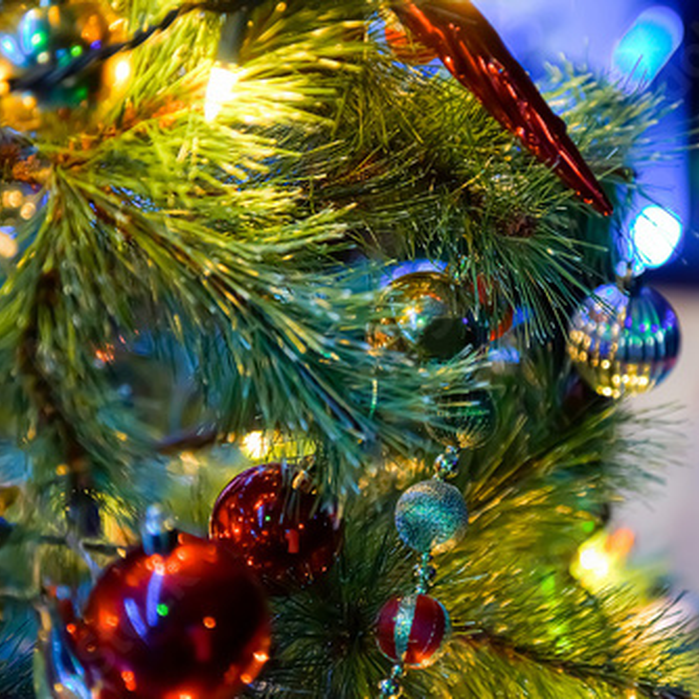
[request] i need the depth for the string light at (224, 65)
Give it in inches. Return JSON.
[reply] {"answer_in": 23.1}
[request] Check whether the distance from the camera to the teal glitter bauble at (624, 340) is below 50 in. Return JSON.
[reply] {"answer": true}
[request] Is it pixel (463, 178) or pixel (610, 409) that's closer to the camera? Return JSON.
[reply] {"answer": "pixel (463, 178)"}
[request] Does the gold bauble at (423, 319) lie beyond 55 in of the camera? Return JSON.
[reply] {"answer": false}
